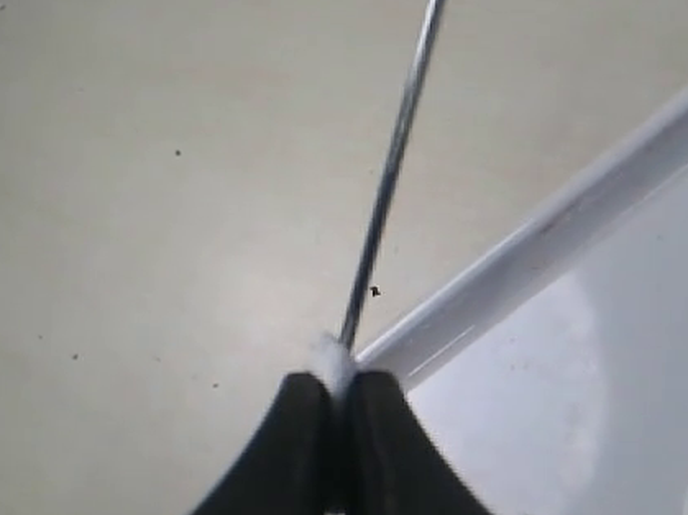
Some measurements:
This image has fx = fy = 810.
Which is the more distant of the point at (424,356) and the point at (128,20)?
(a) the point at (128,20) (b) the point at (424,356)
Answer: (a)
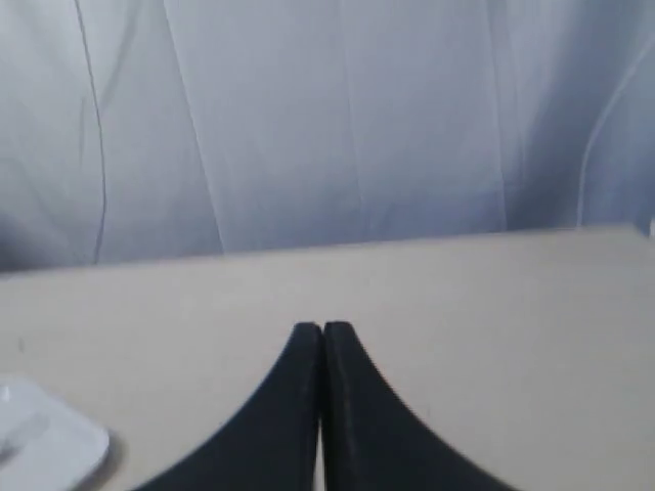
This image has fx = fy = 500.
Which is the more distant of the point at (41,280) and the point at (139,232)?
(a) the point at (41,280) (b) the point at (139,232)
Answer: (b)
